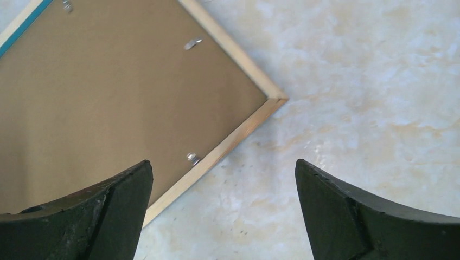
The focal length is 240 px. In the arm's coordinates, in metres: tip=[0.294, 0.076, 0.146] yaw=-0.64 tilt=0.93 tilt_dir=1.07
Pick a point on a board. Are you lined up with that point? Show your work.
Board: pixel (117, 98)
Spot straight below the gripper: (247, 154)
Error right in the picture ≈ -0.175 m
Error up in the picture ≈ 0.072 m
Picture right, in the arm's axes = (cos(yaw), sin(yaw)) = (cos(-0.64), sin(-0.64)) = (0.802, -0.597)
Picture up, in the arm's axes = (-sin(yaw), cos(yaw)) = (0.597, 0.802)
Move = error right * picture right + error up * picture up = -0.175 * (0.802, -0.597) + 0.072 * (0.597, 0.802) = (-0.097, 0.162) m
Target = tip + move = (0.294, 0.076) + (-0.097, 0.162) = (0.197, 0.238) m
Length of the move = sqrt((-0.097)^2 + 0.162^2) = 0.189 m
Lined up (within 0.02 m)? 0.189 >= 0.02, so no
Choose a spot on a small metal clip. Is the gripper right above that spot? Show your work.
Small metal clip: pixel (197, 40)
Spot straight below the gripper: (247, 154)
Error right in the picture ≈ -0.063 m
Error up in the picture ≈ 0.143 m
Picture right, in the arm's axes = (cos(yaw), sin(yaw)) = (cos(-0.64), sin(-0.64)) = (0.802, -0.597)
Picture up, in the arm's axes = (-sin(yaw), cos(yaw)) = (0.597, 0.802)
Move = error right * picture right + error up * picture up = -0.063 * (0.802, -0.597) + 0.143 * (0.597, 0.802) = (0.035, 0.152) m
Target = tip + move = (0.294, 0.076) + (0.035, 0.152) = (0.329, 0.228) m
Length of the move = sqrt(0.035^2 + 0.152^2) = 0.156 m
Lined up (within 0.02 m)? 0.156 >= 0.02, so no
